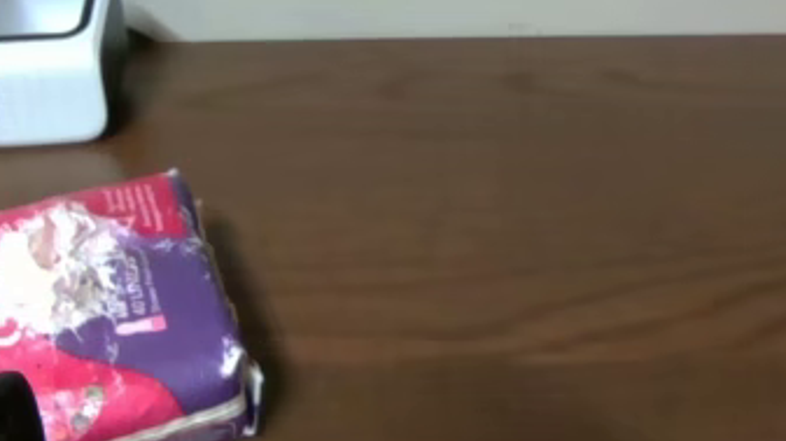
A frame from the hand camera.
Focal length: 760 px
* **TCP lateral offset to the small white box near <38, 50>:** Left: 222 mm
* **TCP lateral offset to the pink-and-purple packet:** Left: 125 mm
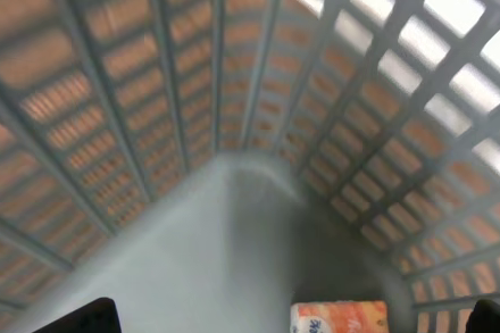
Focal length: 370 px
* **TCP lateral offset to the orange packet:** Right: 35 mm
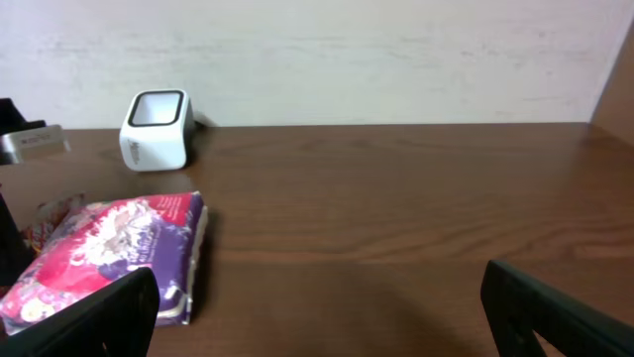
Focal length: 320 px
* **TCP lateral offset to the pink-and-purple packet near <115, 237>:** Left: 166 mm
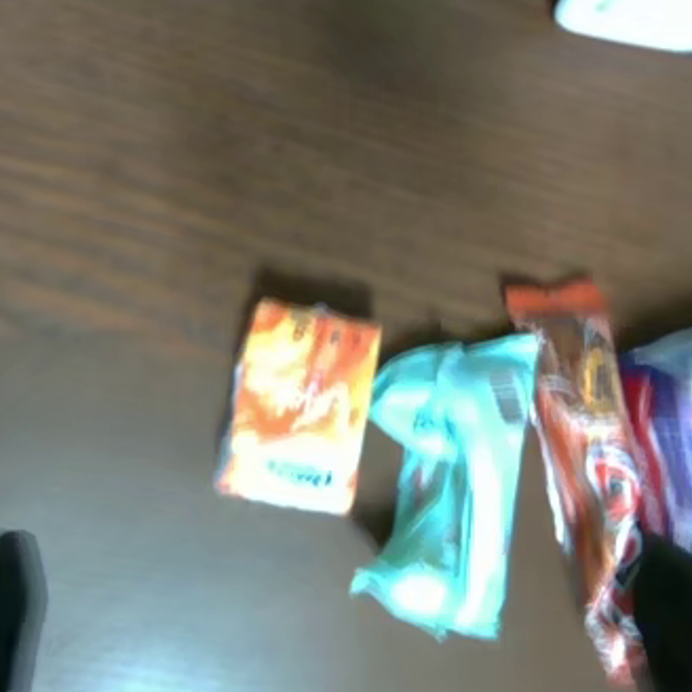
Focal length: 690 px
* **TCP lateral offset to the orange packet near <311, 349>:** Left: 6 mm
